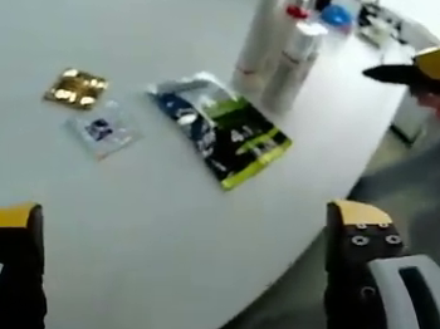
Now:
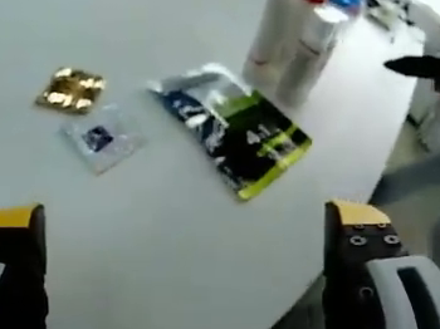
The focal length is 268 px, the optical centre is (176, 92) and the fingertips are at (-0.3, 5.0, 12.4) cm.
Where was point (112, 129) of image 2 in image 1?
[112, 123]
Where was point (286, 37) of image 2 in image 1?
[270, 49]
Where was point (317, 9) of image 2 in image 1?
[300, 24]
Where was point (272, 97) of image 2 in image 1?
[257, 103]
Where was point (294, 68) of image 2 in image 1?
[278, 77]
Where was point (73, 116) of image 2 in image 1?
[78, 110]
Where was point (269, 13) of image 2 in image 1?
[255, 27]
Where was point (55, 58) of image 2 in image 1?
[59, 61]
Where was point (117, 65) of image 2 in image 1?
[118, 70]
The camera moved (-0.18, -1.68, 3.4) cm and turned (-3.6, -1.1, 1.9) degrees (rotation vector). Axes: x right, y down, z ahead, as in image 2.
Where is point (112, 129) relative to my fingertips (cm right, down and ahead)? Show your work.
Match in image 1: (112, 123)
Lens distortion: small
With the camera's turn undone = (112, 123) rotated by (3.6, 1.1, -1.9) degrees = (119, 108)
Disparity in y = 108 - 129 = -21 px
Pixels from centre = 108 - 92 = 16 px
Depth = (focal length * move down - pixels from centre * move ahead) / disparity = (268 * (-1.68) - 16 * 3.4) / (-21) = (-450.24 - 54.4) / (-21) = -504.64 / (-21) = 24.0 cm
Right of the camera ~ -5.9 cm
Down from the camera ~ 3.3 cm
Offset = (right, down, depth) - fingertips = (-5.9, 3.3, 24.0) - (-0.3, 5.0, 12.4) = (-5.6, -1.7, 11.6) cm
Would closing now pinch that exact spot? no
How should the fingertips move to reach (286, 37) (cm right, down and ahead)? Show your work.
Match in image 1: (270, 49)
Lens distortion: too large to triangulate
Estimated depth ~ 29.1 cm
Right of the camera ~ 12.9 cm
Down from the camera ~ -6.6 cm
Offset = (right, down, depth) - fingertips = (12.9, -6.6, 29.1) - (-0.3, 5.0, 12.4) = (13.2, -11.6, 16.7) cm
Would closing now pinch that exact spot? no
